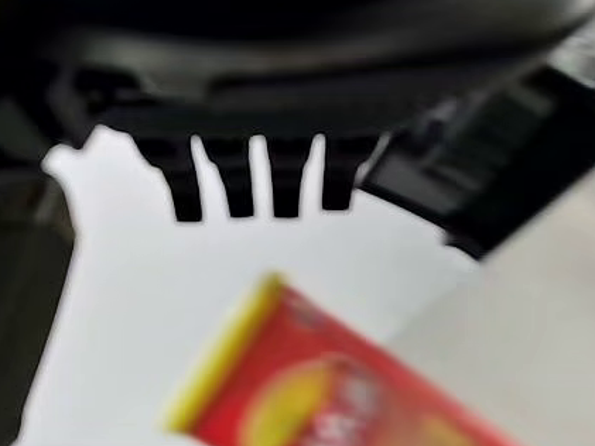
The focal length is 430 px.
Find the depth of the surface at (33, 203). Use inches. Estimated at 2.3 inches.
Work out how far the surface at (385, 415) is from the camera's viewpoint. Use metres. Depth: 0.131 metres.
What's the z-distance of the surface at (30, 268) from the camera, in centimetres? Estimated at 6.0 centimetres.
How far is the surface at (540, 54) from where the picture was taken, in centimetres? About 5.8 centimetres from the camera.
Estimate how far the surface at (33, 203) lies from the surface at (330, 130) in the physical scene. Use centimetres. Somewhere around 4.9 centimetres.
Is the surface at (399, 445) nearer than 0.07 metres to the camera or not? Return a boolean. False
